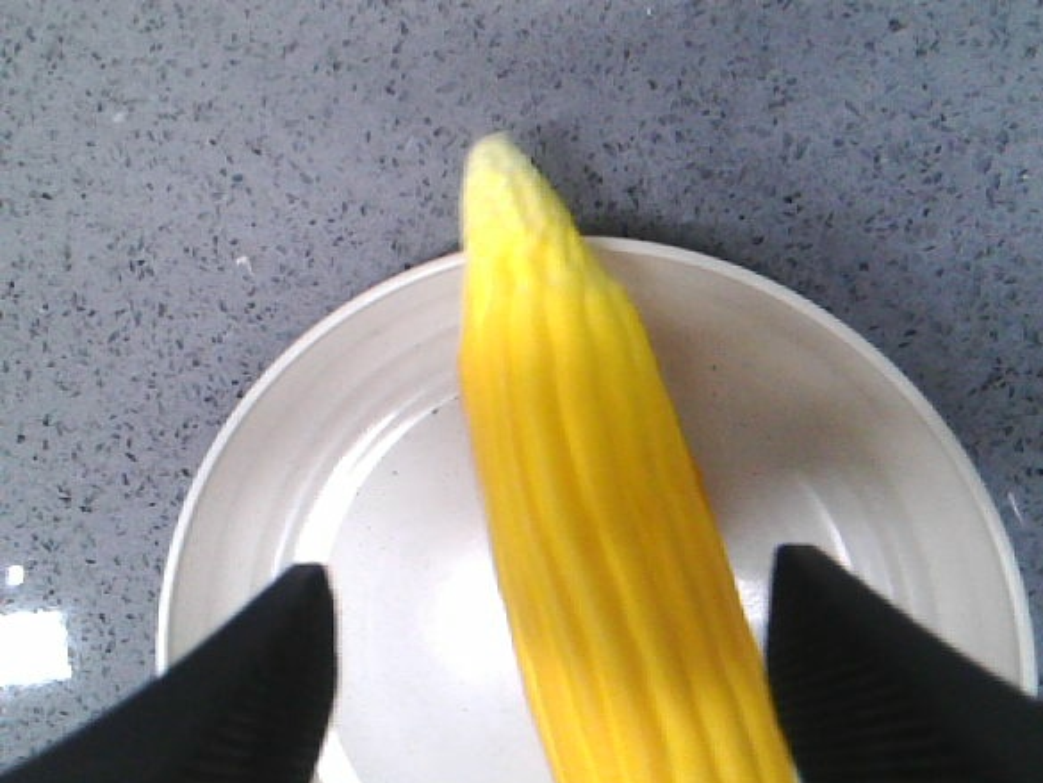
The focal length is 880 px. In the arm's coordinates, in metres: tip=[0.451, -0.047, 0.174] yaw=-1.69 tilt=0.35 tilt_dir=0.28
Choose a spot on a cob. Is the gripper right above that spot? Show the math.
Cob: at (635, 646)
Spot straight below the gripper: (570, 563)
Offset right in the picture: about 0.011 m
Offset up in the picture: about -0.011 m
Picture right, in the arm's axes = (cos(yaw), sin(yaw)) = (cos(-1.69), sin(-1.69)) = (-0.119, -0.993)
Picture up, in the arm's axes = (-sin(yaw), cos(yaw)) = (0.993, -0.119)
Move = offset right * picture right + offset up * picture up = 0.011 * (-0.119, -0.993) + (-0.011) * (0.993, -0.119) = (-0.012, -0.010) m
New position = tip + move = (0.451, -0.047) + (-0.012, -0.010) = (0.439, -0.057) m
Length of the move = sqrt((-0.012)^2 + (-0.010)^2) = 0.016 m
Lined up (within 0.02 m)? 0.016 < 0.02, so yes
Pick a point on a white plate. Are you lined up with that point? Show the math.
White plate: at (339, 468)
Spot straight below the gripper: (570, 563)
Offset right in the picture: about -0.065 m
Offset up in the picture: about 0.004 m
Picture right, in the arm's axes = (cos(yaw), sin(yaw)) = (cos(-1.69), sin(-1.69)) = (-0.119, -0.993)
Picture up, in the arm's axes = (-sin(yaw), cos(yaw)) = (0.993, -0.119)
Move = offset right * picture right + offset up * picture up = -0.065 * (-0.119, -0.993) + 0.004 * (0.993, -0.119) = (0.012, 0.064) m
New position = tip + move = (0.451, -0.047) + (0.012, 0.064) = (0.463, 0.017) m
Length of the move = sqrt(0.012^2 + 0.064^2) = 0.065 m
Lined up (within 0.02 m)? 0.065 >= 0.02, so no
